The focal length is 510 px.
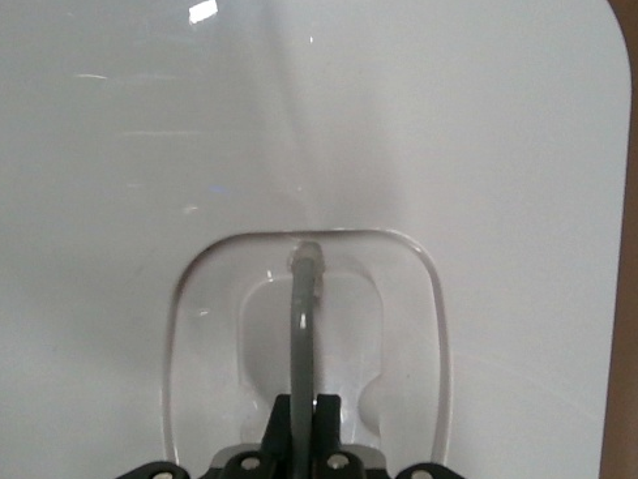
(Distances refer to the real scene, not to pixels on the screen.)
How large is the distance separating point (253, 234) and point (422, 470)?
0.085m

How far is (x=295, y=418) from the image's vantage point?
14.1 centimetres

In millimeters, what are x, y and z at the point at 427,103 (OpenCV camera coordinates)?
(34, -42, 156)

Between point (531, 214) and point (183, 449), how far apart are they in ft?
0.454

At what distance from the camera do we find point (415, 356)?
16.5 centimetres

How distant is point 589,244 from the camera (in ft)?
0.539

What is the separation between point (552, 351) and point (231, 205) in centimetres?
11.8

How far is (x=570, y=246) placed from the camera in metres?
0.164

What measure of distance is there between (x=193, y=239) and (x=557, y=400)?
0.440ft

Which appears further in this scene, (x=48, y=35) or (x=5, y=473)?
(x=5, y=473)

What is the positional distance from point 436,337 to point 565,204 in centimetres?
6.1

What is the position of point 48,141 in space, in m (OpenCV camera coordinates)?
(-0.079, -0.029, 0.151)

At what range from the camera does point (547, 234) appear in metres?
0.164

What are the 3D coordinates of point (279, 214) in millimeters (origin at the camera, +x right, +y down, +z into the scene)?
(-12, -8, 159)

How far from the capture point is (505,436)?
0.558 ft

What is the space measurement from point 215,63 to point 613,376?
0.494 m

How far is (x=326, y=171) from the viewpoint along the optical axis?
157mm

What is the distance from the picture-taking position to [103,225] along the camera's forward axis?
0.513 ft

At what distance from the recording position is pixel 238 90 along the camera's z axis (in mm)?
151
